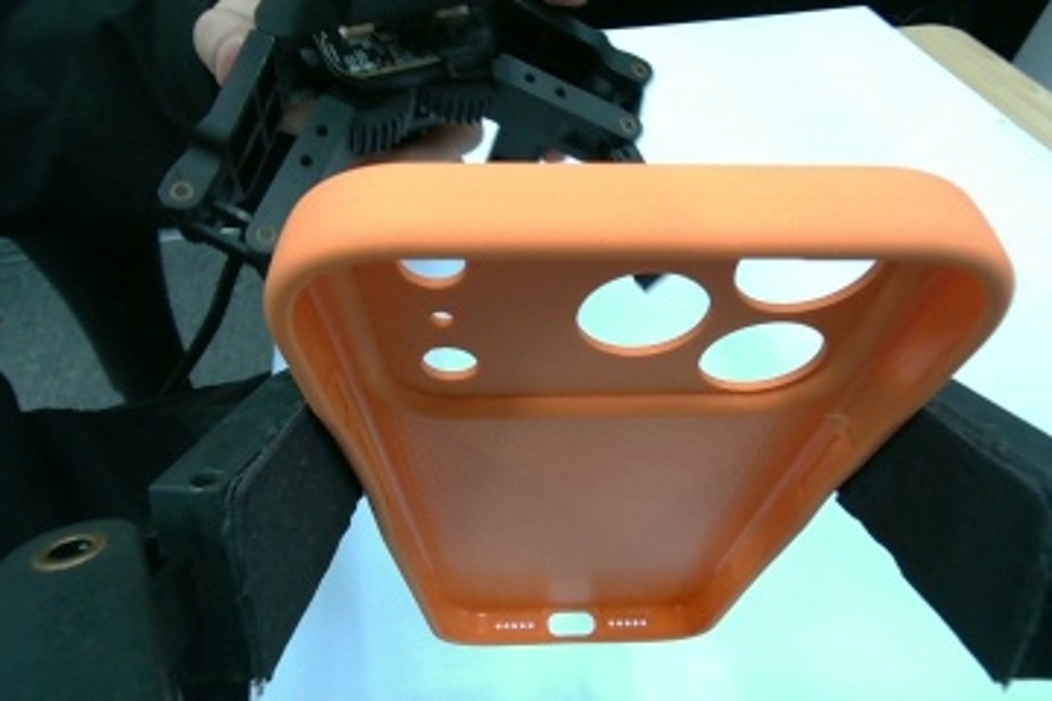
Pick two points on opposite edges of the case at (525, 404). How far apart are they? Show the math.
Real size ≈ 7.0 cm
Edges: (311, 404), (921, 404)
Apparent size = 921 - 311 = 610 px
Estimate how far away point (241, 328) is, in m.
1.239
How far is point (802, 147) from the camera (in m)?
0.427
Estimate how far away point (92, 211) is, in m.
0.287
